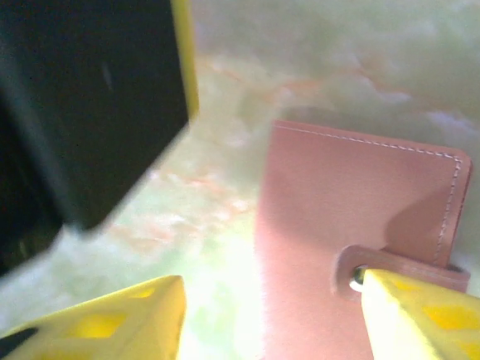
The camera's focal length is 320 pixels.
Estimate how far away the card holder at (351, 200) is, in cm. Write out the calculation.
True size ≈ 8.2 cm
Edges: (255, 240), (452, 244)
Apparent size = √((452 − 255)² + (244 − 240)²) = 197 px
Depth = focal length × true size / apparent size = 320 × 8.2 / 197 = 13.3 cm
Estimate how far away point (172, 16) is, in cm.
6.9
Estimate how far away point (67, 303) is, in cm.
22.0
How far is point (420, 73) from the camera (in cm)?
12.5
